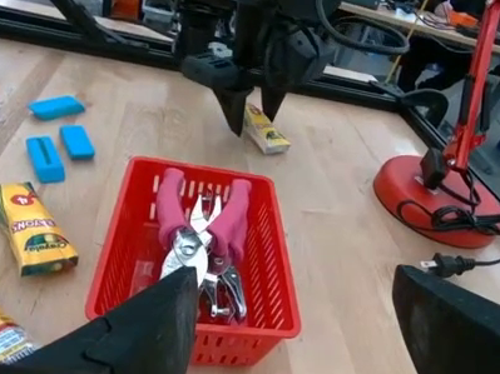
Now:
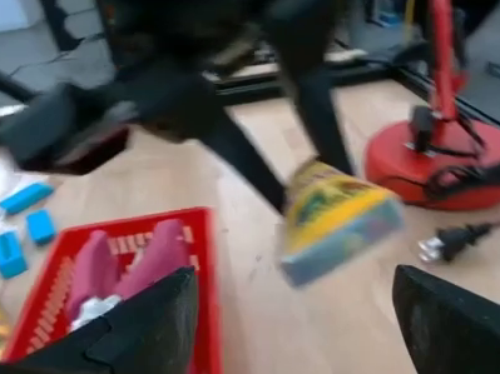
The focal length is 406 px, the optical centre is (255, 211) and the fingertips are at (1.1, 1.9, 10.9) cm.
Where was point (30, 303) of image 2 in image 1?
[116, 219]
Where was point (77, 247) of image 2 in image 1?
[150, 177]
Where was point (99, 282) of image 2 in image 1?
[186, 217]
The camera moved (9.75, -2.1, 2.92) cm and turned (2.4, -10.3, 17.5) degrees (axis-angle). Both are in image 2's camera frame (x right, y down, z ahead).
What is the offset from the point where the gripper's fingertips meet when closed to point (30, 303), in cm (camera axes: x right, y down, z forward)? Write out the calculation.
Match in image 1: (116, 219)
Lens distortion: small
With the camera's turn undone = (116, 219) rotated by (-2.4, 10.3, -17.5) degrees = (203, 264)
Parallax in x = 203 - 30 = 173 px
Pixels from centre = 203 - 255 = -52 px
Depth = (focal length · move right - pixels from centre · move ahead) / parallax = (406 · 9.75 - (-52) · 2.92) / 173 = (3958.5 - (-151.84)) / 173 = 4110.34 / 173 = 23.8 cm
Right of the camera = (x - centre x) · depth / focal length = (30 - 255) · 23.8 / 406 = -13.2 cm
Down from the camera = (y - centre y) · depth / focal length = (303 - 211) · 23.8 / 406 = 5.4 cm
Offset = (right, down, depth) - fingertips = (-13.2, 5.4, 23.8) - (1.1, 1.9, 10.9) = (-14.3, 3.5, 12.9) cm
If I closed now, would that point be between the fingertips? no
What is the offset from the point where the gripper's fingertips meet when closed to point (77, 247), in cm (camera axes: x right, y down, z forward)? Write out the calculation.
Match in image 1: (150, 177)
Lens distortion: small
With the camera's turn undone = (150, 177) rotated by (-2.4, 10.3, -17.5) degrees = (222, 216)
Parallax in x = 222 - 77 = 145 px
Pixels from centre = 222 - 255 = -33 px
Depth = (focal length · move right - pixels from centre · move ahead) / parallax = (406 · 9.75 - (-33) · 2.92) / 145 = (3958.5 - (-96.36)) / 145 = 4054.86 / 145 = 28.0 cm
Right of the camera = (x - centre x) · depth / focal length = (77 - 255) · 28.0 / 406 = -12.3 cm
Down from the camera = (y - centre y) · depth / focal length = (247 - 211) · 28.0 / 406 = 2.5 cm
Offset = (right, down, depth) - fingertips = (-12.3, 2.5, 28.0) - (1.1, 1.9, 10.9) = (-13.4, 0.6, 17.1) cm
If I closed now, would that point be between the fingertips? no
